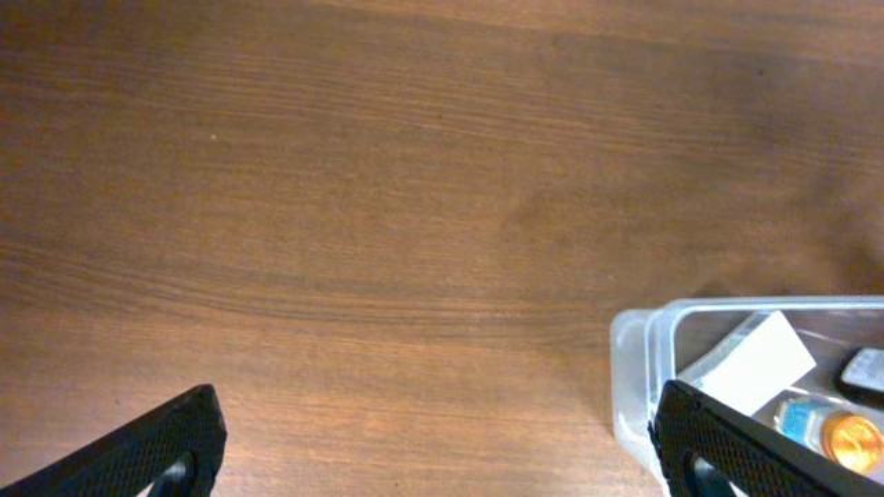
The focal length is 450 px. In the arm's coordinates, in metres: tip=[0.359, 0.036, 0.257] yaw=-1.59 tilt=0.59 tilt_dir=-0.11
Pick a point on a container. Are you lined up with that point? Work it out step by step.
Container: pixel (665, 337)
Spot straight below the gripper: (421, 334)
Error right in the picture ≈ 0.149 m
Error up in the picture ≈ 0.004 m
Picture right, in the arm's axes = (cos(yaw), sin(yaw)) = (cos(-1.59), sin(-1.59)) = (-0.019, -1.000)
Picture up, in the arm's axes = (-sin(yaw), cos(yaw)) = (1.000, -0.019)
Move = error right × picture right + error up × picture up = 0.149 × (-0.019, -1.000) + 0.004 × (1.000, -0.019) = (0.001, -0.149) m
Goal = tip + move = (0.359, 0.036) + (0.001, -0.149) = (0.360, -0.113) m
Distance to move = √(0.001² + (-0.149)²) = 0.149 m
Lined up (within 0.02 m)? 0.149 ≥ 0.02, so no
